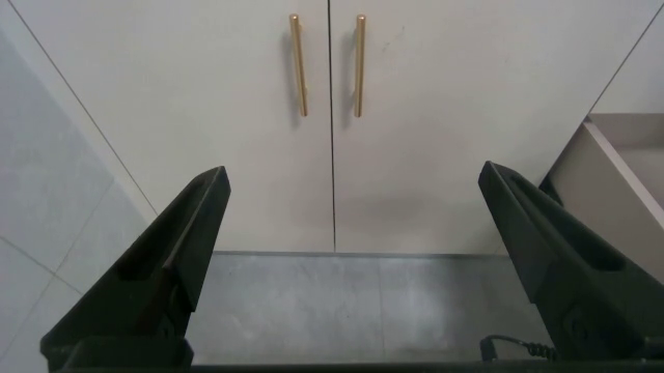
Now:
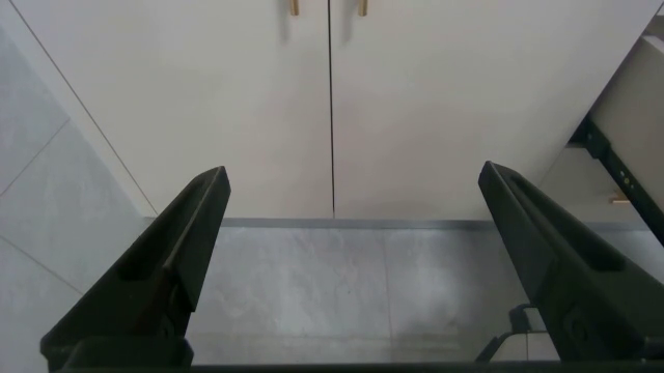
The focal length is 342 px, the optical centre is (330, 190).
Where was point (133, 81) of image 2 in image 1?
[169, 152]
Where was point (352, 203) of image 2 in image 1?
[351, 240]
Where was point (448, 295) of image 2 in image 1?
[435, 319]
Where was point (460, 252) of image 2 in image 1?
[446, 279]
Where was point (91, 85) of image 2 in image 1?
[134, 155]
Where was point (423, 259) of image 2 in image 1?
[414, 286]
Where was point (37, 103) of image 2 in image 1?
[91, 171]
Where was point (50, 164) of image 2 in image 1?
[99, 219]
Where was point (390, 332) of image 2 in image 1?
[383, 352]
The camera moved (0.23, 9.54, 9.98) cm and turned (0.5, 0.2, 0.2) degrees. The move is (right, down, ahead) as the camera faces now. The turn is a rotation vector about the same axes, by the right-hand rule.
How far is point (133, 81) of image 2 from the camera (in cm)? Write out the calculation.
In image 1: (169, 152)
Lens distortion: small
Without the rotation = (169, 152) rotated by (-0.5, -0.2, -0.2) degrees = (168, 156)
Disparity in y = 156 - 81 = 75 px
Pixels from centre = 156 - 190 = -34 px
Depth = (focal length · move down - pixels from centre · move ahead) / disparity = (342 · 9.54 - (-34) · 9.98) / 75 = (3262.68 - (-339.32)) / 75 = 3602 / 75 = 48.0 cm
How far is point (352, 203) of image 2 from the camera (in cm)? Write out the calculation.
In image 1: (351, 240)
Lens distortion: small
Without the rotation = (351, 240) rotated by (-0.5, -0.2, -0.2) degrees = (350, 243)
Disparity in y = 243 - 203 = 40 px
Pixels from centre = 243 - 190 = 53 px
Depth = (focal length · move down - pixels from centre · move ahead) / disparity = (342 · 9.54 - 53 · 9.98) / 40 = (3262.68 - 528.94) / 40 = 2733.74 / 40 = 68.3 cm
